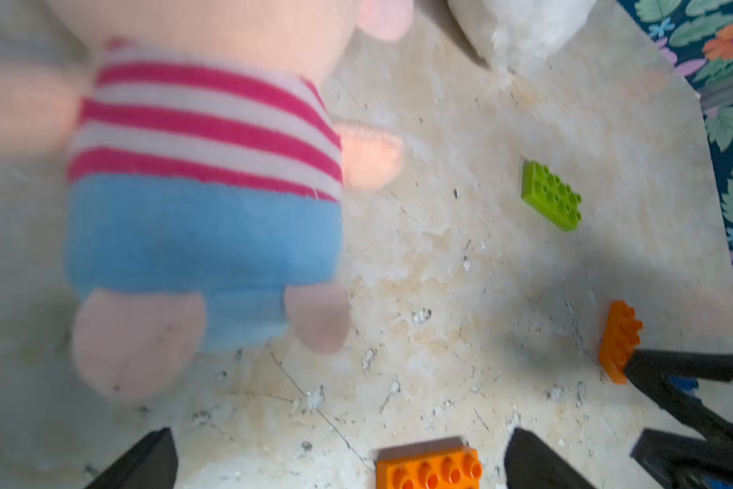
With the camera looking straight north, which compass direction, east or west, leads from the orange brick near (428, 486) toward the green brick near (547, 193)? east
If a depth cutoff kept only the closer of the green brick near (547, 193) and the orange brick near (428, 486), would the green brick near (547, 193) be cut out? yes
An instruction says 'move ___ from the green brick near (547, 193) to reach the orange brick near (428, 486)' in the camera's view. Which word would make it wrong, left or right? right
